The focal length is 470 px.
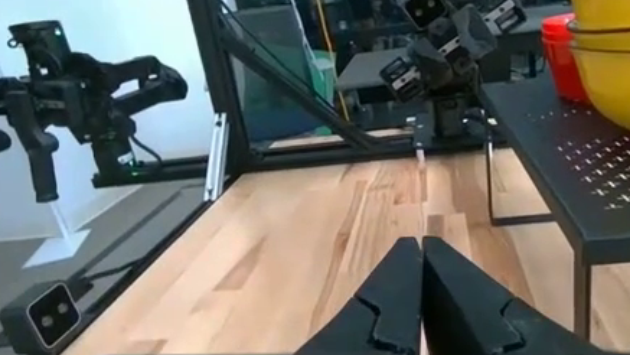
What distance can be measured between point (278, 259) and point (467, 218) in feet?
0.71

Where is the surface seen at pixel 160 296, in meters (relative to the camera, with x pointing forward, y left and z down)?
(0.499, 0.155, 0.121)

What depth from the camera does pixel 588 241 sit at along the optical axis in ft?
0.54

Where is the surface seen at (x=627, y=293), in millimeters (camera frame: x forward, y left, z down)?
(345, -250, 93)

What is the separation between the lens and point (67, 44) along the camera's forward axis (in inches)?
30.64

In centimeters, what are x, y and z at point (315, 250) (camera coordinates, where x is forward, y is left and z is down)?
(52.7, -0.2, 8.1)

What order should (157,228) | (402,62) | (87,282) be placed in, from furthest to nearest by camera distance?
(157,228) > (402,62) > (87,282)

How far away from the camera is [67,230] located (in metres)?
2.73

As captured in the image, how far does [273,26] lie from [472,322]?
3086 millimetres

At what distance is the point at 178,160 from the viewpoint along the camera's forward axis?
0.93 meters

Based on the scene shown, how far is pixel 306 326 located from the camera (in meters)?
0.40

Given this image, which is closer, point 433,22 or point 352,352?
point 352,352

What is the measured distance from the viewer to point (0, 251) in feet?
8.94

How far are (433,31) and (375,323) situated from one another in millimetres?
549

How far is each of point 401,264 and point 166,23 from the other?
10.689ft

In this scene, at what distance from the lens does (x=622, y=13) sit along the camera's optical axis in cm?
19.9

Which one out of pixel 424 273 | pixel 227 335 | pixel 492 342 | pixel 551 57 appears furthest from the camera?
pixel 227 335

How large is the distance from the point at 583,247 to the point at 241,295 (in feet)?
1.18

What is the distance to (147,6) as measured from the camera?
115.47 inches

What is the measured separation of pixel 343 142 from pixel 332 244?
0.35 metres

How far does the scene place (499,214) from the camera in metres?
0.51

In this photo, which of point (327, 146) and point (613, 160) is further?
point (327, 146)
